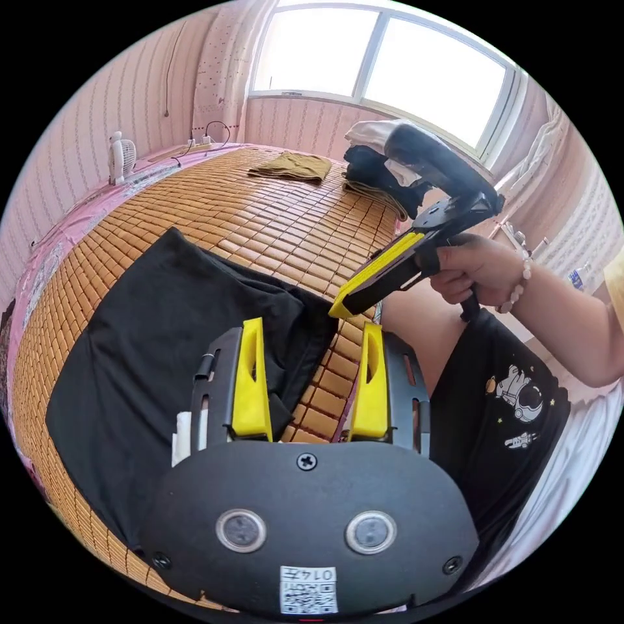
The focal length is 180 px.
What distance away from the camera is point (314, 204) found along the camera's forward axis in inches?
15.90

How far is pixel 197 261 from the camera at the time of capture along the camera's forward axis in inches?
9.52

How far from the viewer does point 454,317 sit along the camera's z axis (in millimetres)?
201

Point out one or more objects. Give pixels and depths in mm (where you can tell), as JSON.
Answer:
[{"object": "black short sleeve shirt", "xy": [163, 337], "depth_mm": 182}, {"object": "window", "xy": [384, 71]}, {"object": "bamboo mat", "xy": [273, 215], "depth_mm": 349}, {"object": "folded olive garment", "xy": [290, 167], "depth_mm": 495}]

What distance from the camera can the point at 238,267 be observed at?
252 mm

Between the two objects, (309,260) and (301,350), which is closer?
(301,350)

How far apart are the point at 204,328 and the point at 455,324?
317mm

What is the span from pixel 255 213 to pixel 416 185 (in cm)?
42.6

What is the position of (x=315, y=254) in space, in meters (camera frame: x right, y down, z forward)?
(0.002, -0.109, 0.306)

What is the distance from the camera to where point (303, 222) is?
351mm

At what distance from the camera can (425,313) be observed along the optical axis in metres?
0.231

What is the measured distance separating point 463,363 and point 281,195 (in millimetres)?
505

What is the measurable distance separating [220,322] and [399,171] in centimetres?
50.9

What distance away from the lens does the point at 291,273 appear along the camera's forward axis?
10.74 inches

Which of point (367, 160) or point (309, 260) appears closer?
point (309, 260)

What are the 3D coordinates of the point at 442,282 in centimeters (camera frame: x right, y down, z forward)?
(12.7, -3.5, 15.5)

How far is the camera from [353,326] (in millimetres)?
247

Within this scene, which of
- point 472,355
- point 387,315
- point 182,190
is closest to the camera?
point 472,355
